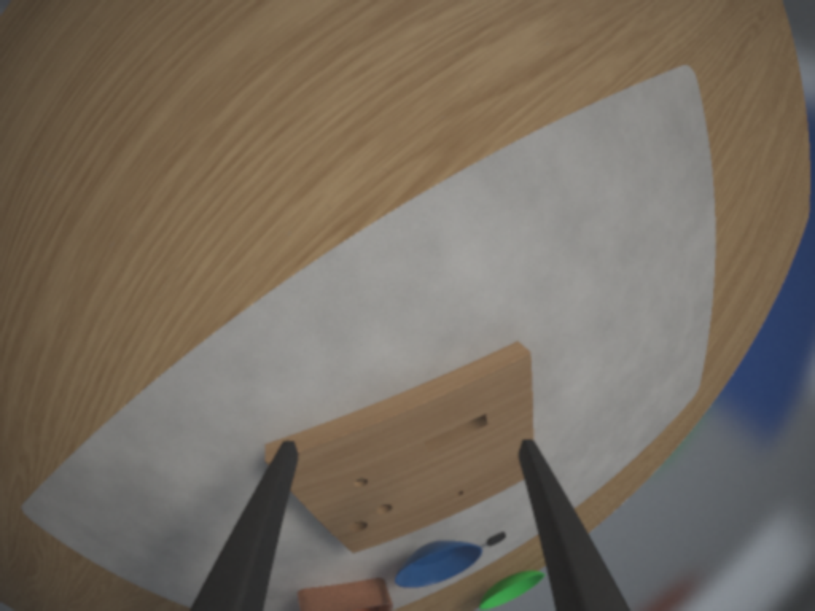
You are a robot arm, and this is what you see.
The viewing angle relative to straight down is 30°.
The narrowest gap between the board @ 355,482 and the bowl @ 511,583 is 28.4 centimetres.
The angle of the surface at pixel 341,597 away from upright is 0°.
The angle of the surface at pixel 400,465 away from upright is 90°.
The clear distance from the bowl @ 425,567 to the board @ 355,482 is 3.7 centimetres.
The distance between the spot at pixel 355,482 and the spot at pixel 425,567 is 18.4 centimetres.
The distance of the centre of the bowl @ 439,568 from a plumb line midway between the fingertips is 22.4 centimetres.
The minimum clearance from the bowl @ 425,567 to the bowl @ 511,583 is 17.2 centimetres.
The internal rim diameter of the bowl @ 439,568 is 8.2 centimetres.
